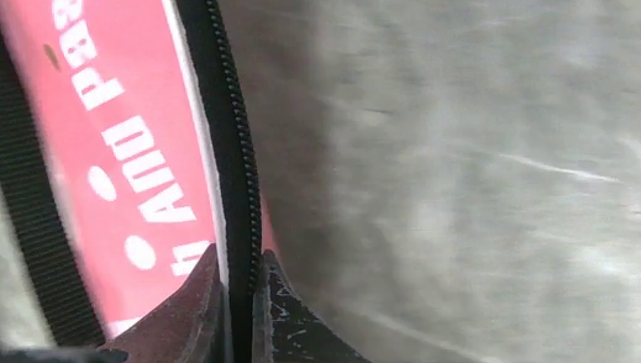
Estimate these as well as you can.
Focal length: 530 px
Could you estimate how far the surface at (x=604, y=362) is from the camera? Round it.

The camera is 0.19 meters from the surface at (x=604, y=362).

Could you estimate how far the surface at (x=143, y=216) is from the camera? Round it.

The camera is 0.18 meters from the surface at (x=143, y=216).

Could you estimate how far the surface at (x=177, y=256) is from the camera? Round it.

The camera is 0.18 meters from the surface at (x=177, y=256).

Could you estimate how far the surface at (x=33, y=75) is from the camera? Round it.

The camera is 0.20 meters from the surface at (x=33, y=75).

